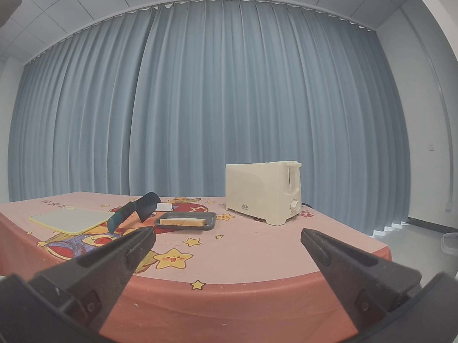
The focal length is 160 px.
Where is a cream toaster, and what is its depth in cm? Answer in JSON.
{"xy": [266, 191], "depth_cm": 38.6}
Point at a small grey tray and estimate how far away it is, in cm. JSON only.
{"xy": [210, 216], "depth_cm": 42.8}
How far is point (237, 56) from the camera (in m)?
1.308
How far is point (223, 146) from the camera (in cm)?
124.5
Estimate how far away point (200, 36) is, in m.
1.320
